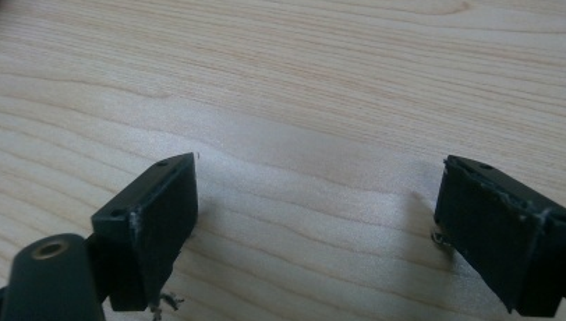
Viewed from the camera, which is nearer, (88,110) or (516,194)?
(516,194)

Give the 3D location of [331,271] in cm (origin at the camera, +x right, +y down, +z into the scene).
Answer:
(1.5, 3.4, 9.2)

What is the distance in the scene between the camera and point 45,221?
0.10m

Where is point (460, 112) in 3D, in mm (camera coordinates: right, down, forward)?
(71, -19, 119)

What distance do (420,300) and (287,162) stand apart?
6.0 centimetres

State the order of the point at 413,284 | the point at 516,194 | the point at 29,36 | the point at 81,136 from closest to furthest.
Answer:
the point at 516,194
the point at 413,284
the point at 81,136
the point at 29,36

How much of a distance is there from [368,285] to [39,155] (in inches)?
4.91

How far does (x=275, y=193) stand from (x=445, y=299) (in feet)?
0.20

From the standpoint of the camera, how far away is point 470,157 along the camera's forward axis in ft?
0.36

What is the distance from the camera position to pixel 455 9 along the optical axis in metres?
0.15

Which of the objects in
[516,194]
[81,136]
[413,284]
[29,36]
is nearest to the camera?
[516,194]

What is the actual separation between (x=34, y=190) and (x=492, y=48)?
0.638ft

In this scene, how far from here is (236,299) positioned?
0.294 ft

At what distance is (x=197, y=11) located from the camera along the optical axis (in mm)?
149

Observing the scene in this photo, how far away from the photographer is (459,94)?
4.85 inches

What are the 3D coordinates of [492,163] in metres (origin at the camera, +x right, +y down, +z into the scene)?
(0.076, 0.001, 0.108)

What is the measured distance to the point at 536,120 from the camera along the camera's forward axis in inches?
4.58

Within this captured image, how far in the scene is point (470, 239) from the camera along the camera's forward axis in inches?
2.94

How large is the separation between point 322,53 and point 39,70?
12.4 centimetres

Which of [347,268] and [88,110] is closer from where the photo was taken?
[347,268]

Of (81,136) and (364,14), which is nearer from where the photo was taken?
(81,136)

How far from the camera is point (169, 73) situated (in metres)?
0.13

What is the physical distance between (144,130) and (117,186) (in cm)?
2.4
